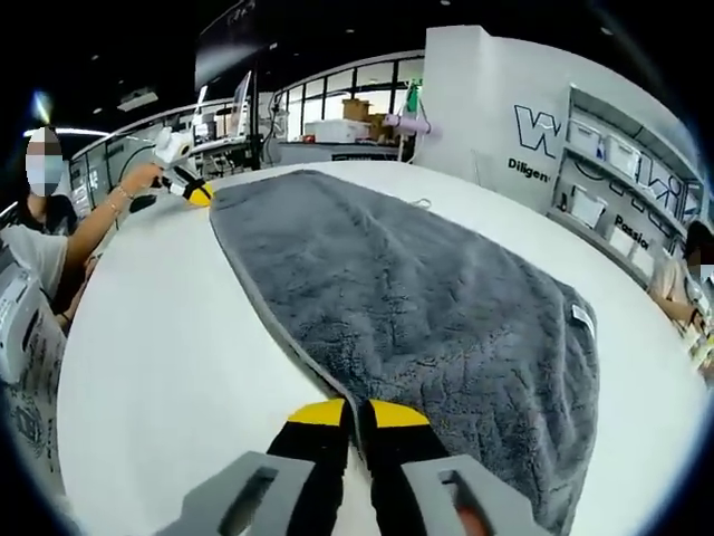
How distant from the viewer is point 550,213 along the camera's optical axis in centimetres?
151.9

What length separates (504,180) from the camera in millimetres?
2132

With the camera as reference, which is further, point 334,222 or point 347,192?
point 347,192

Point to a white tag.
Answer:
[581, 317]

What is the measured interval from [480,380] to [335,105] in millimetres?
5533

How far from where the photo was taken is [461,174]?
94.35 inches

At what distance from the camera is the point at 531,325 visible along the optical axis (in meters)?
0.178

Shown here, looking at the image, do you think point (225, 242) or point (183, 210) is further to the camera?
point (183, 210)

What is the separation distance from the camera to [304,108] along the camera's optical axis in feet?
13.972

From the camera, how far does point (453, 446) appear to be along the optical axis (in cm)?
9.9

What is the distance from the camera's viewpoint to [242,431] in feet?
0.326

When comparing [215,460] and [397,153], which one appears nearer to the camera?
[215,460]

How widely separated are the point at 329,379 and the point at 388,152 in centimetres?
282.3

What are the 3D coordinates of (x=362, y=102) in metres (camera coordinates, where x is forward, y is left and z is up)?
(2.309, -0.041, 2.369)

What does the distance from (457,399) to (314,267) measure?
16.6 centimetres

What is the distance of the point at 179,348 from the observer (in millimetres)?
133

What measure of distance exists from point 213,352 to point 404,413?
13.1 cm

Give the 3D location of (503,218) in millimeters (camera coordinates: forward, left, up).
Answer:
(482, -357, 171)
